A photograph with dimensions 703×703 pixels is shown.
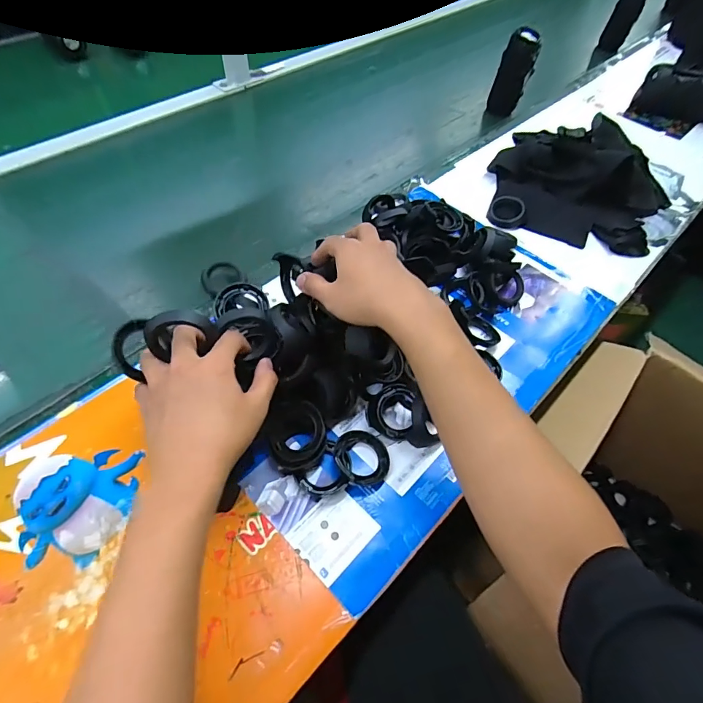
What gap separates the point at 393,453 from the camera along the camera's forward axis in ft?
1.550

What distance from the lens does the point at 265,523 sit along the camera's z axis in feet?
1.390

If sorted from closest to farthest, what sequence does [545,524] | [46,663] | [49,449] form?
[545,524] → [46,663] → [49,449]

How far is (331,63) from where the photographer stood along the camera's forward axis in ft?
3.445

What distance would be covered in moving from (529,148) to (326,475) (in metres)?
0.658

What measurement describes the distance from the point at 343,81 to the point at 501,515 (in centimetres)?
105.4

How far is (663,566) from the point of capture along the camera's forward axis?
30.33 inches

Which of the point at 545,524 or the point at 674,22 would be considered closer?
the point at 545,524

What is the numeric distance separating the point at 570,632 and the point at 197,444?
0.288 metres

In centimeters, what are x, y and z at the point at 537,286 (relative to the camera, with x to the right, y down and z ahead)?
(27.9, -9.8, 63.3)

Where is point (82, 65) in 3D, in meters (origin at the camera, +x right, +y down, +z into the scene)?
(-0.666, -0.708, 1.044)

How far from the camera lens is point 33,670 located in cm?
34.7

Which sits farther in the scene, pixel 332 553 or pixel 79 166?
pixel 79 166

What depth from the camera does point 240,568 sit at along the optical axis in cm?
39.9

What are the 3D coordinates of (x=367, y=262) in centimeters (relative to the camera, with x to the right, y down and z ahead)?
(1.4, -8.1, 38.3)

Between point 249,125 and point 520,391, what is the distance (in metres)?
0.806

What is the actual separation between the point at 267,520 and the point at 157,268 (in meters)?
0.425

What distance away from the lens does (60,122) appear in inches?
41.51

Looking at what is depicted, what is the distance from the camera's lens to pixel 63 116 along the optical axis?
3.447 ft

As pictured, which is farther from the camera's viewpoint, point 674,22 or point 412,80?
point 674,22

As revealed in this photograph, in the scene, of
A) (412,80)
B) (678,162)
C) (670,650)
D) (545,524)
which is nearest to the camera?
(670,650)

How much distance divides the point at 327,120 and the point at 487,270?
585 mm

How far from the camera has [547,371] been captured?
1.833ft
